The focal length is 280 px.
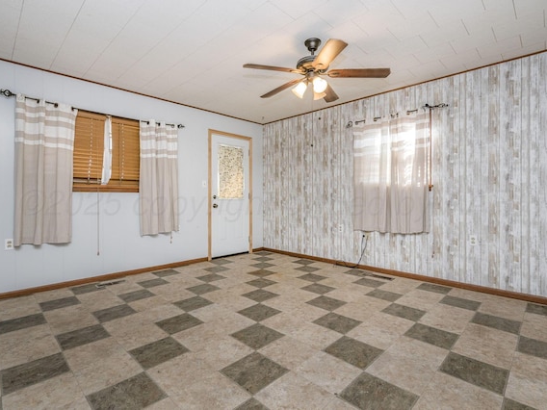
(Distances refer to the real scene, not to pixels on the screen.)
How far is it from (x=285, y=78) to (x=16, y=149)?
3.36 m

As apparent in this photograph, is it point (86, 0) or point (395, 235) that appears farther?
point (395, 235)

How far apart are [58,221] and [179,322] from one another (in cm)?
222

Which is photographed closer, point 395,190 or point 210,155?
point 395,190

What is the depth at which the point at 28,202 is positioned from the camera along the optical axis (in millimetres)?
3269

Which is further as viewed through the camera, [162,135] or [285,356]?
[162,135]

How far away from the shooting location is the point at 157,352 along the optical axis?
2.08 meters

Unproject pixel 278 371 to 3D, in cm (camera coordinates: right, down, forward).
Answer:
(3, 111, 187)

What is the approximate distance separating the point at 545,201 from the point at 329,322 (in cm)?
279

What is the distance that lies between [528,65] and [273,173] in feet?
13.4

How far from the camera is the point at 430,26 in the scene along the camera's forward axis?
2688mm

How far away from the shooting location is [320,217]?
17.1 ft

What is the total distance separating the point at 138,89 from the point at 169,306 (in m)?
3.18

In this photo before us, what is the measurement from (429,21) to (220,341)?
3.36m

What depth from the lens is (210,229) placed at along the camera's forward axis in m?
5.20

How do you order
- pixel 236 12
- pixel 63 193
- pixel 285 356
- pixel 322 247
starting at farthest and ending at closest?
1. pixel 322 247
2. pixel 63 193
3. pixel 236 12
4. pixel 285 356

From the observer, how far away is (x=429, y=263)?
3.98 metres

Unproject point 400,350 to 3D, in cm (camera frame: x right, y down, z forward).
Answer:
(95, 110, 216)

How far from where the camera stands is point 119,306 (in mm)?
2956

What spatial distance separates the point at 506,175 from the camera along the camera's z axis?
11.2ft

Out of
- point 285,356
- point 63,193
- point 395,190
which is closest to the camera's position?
point 285,356

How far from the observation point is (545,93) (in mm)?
3187

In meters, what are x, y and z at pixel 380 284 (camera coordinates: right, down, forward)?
(1.44, 1.07, 3.84)
